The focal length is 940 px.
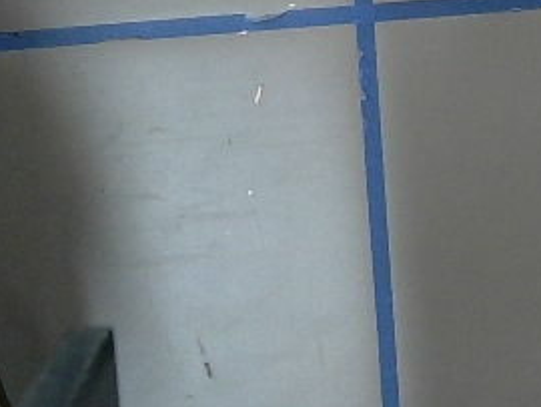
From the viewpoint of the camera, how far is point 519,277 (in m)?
0.51

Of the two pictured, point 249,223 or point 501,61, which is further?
point 249,223

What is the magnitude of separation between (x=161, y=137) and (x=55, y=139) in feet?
0.19

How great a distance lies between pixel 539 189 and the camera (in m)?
0.50

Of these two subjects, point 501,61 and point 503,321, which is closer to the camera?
point 501,61

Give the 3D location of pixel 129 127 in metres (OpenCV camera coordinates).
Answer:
(-0.076, -0.041, 0.509)

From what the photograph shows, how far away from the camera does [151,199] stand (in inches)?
20.37

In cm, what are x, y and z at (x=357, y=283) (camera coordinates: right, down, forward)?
(4.8, 4.4, 51.9)

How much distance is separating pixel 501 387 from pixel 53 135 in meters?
0.28

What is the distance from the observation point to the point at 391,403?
1.749 feet

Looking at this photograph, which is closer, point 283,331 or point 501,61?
point 501,61

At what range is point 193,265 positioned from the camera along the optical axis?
20.63 inches

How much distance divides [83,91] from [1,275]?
11.4 cm

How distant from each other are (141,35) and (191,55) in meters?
0.03

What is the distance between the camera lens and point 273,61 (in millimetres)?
495

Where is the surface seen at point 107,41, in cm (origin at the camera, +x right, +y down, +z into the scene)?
(-8.7, -8.6, 50.0)

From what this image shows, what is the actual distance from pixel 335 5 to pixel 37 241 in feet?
0.68

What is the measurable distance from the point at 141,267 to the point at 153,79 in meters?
0.10

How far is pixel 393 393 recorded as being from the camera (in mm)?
532

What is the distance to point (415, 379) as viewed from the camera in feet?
1.73

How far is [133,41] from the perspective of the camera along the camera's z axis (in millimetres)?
499
